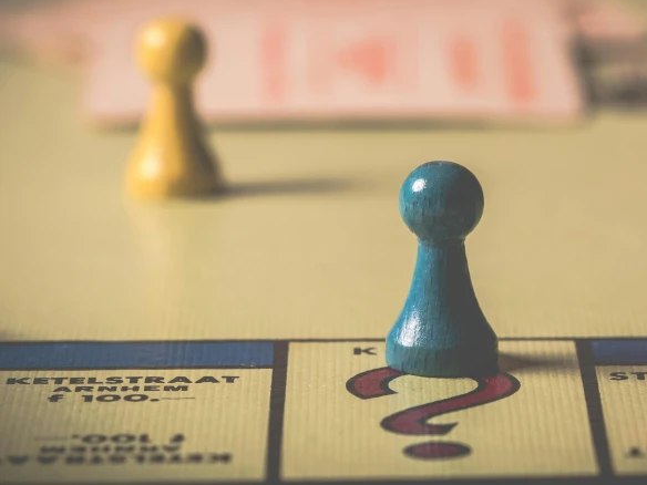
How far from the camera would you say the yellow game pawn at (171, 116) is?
273 mm
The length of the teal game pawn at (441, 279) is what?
24 mm
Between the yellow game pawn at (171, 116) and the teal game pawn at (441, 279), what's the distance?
75 mm
